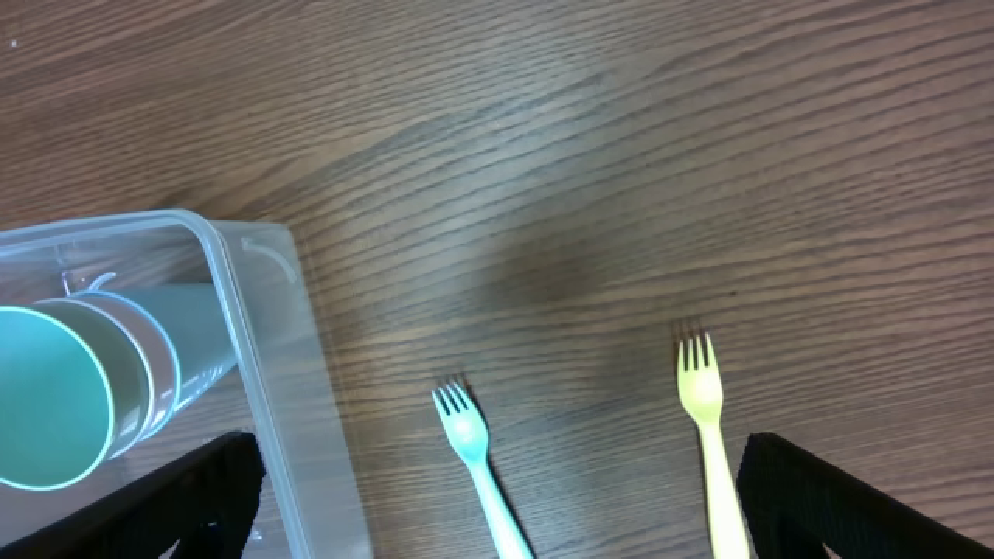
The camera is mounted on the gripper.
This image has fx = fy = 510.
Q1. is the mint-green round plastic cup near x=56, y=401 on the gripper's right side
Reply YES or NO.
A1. NO

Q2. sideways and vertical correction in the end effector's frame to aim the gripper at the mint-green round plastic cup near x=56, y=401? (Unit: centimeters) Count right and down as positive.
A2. (-18.6, 6.5)

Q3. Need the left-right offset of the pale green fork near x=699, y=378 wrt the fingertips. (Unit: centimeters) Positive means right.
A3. 12.3

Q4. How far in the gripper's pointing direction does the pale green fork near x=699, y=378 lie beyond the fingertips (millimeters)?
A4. 179

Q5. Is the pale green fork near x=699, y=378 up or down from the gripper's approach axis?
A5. down

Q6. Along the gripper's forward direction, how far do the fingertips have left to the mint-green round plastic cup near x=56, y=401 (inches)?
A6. 3.8

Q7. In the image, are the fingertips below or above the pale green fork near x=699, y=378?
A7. below

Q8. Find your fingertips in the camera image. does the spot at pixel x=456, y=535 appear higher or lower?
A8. lower

